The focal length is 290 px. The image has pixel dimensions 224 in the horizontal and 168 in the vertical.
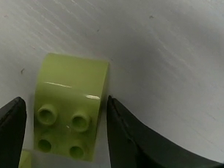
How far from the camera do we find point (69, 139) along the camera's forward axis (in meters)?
0.138

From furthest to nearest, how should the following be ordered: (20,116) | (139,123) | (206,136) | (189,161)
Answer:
(206,136), (20,116), (139,123), (189,161)

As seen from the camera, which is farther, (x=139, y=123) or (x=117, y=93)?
(x=117, y=93)

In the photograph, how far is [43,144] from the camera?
5.60 inches

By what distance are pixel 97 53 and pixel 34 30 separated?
1.33 inches

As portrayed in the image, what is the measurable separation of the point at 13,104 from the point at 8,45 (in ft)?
0.115

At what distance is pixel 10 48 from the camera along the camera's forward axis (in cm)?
14.7

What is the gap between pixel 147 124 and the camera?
15.3cm

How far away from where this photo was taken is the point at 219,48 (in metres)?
0.135

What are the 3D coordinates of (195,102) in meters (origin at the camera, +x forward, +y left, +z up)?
(0.146, -0.040, -0.009)

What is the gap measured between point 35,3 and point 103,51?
41 millimetres

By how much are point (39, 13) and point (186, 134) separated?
0.096 m

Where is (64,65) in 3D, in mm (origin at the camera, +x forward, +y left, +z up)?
(138, 23, 9)

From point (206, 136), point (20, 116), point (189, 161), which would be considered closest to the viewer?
point (189, 161)

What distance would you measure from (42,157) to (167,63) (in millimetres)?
92

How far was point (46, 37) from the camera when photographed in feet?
0.467

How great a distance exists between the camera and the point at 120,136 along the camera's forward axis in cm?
10.3

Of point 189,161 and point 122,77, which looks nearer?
point 189,161

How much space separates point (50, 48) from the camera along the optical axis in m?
0.144

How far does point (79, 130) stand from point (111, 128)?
0.049 ft

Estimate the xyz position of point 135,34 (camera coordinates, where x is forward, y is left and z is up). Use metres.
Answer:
(0.137, -0.011, 0.023)

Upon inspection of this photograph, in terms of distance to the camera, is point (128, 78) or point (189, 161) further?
point (128, 78)

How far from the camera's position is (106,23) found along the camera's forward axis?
136mm
